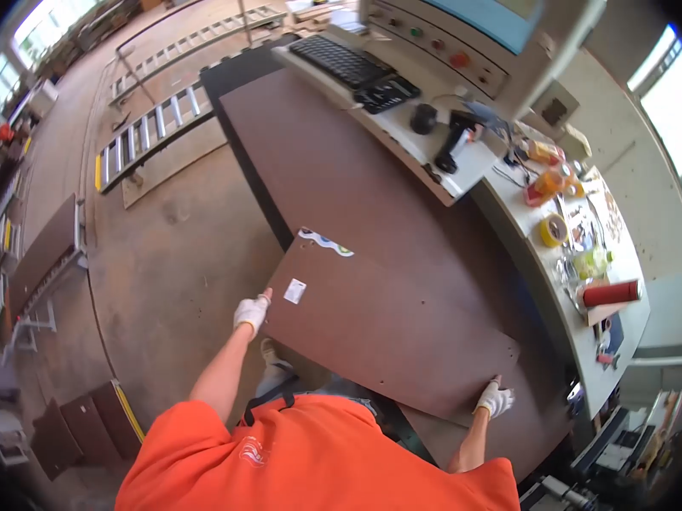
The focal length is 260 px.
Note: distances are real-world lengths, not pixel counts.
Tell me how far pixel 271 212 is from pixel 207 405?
23.10 inches

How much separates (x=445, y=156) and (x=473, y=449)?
2.147 feet

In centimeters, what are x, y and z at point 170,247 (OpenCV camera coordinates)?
(-118.0, -5.5, 154.7)

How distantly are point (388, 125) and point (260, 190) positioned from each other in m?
0.472

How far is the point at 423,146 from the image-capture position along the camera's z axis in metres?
0.475

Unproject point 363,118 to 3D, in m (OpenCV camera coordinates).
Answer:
(0.050, -0.291, 0.504)

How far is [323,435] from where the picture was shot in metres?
0.350

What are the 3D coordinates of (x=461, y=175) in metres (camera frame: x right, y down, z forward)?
(0.239, -0.157, 0.464)

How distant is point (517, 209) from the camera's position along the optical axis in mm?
623

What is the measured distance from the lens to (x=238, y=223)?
1.607 meters

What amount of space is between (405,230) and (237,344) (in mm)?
524

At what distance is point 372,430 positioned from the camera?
1.298ft

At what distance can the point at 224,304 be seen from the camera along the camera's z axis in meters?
1.521

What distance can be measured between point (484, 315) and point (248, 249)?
137.6 centimetres

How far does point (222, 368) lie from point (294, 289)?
29.9 cm

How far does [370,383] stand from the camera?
0.644 m

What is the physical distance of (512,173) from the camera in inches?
25.69

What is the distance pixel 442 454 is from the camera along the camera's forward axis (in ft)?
1.922
